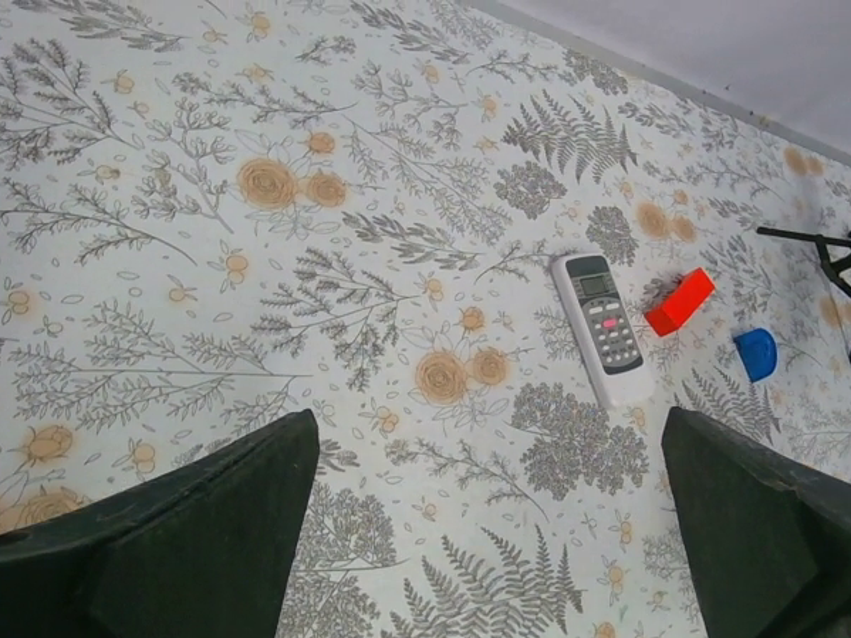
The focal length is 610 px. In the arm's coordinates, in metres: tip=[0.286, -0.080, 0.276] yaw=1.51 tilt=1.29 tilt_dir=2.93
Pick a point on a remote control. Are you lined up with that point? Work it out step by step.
Remote control: pixel (617, 368)
Where the gripper would land if lowered straight down: (294, 523)
Error right in the image ≈ 0.236 m
Error up in the image ≈ 0.132 m
Image right, in the arm's axes = (cos(yaw), sin(yaw)) = (cos(1.51), sin(1.51)) = (0.061, 0.998)
Image up, in the arm's axes = (-sin(yaw), cos(yaw)) = (-0.998, 0.061)
Move = error right * image right + error up * image up = 0.236 * (0.061, 0.998) + 0.132 * (-0.998, 0.061) = (-0.117, 0.244) m
New position = tip + move = (0.286, -0.080) + (-0.117, 0.244) = (0.169, 0.164) m
Distance to move = sqrt((-0.117)^2 + 0.244^2) = 0.271 m
Lined up (within 0.02 m)? 0.271 >= 0.02, so no
